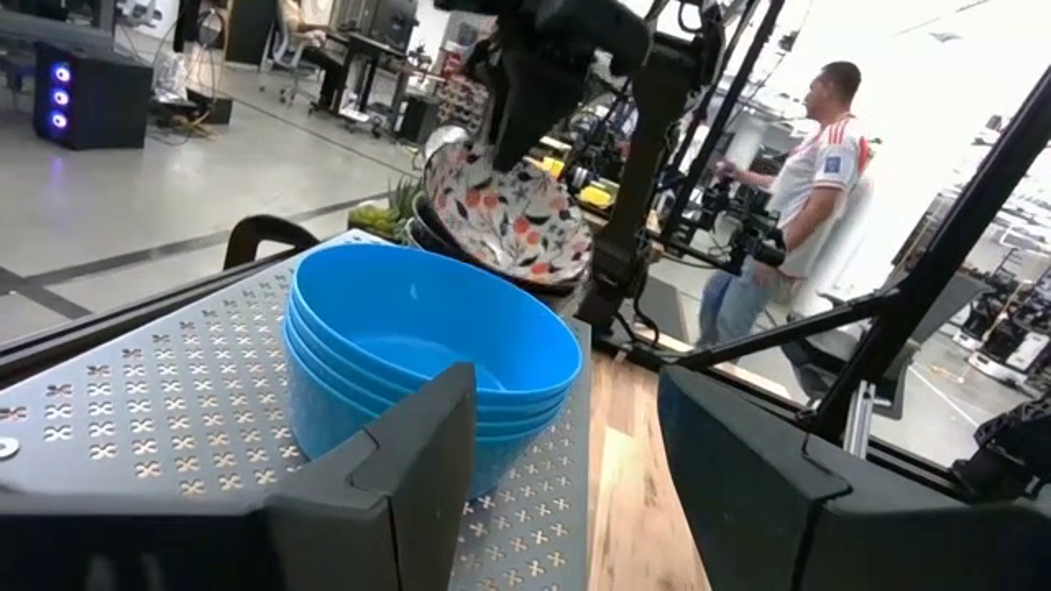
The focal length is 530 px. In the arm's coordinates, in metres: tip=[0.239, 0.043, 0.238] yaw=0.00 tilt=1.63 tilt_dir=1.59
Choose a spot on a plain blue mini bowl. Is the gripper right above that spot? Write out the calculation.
Plain blue mini bowl: pixel (378, 384)
Where the gripper would land: below the image
Gap right in the image ~ -0.046 m
Gap up in the image ~ 0.052 m
Image right, in the arm's axes = (cos(yaw), sin(yaw)) = (cos(0.00), sin(0.00)) = (1.000, 0.000)
Image up, in the arm's axes = (-sin(yaw), cos(yaw)) = (0.000, 1.000)
Move = gap right * image right + gap up * image up = -0.046 * (1.000, 0.000) + 0.052 * (0.000, 1.000) = (-0.046, 0.052) m
New position = tip + move = (0.239, 0.043) + (-0.046, 0.052) = (0.193, 0.095) m
Length of the move = sqrt((-0.046)**2 + 0.052**2) = 0.069 m
Lined up (within 0.02 m)? 0.069 >= 0.02, so no
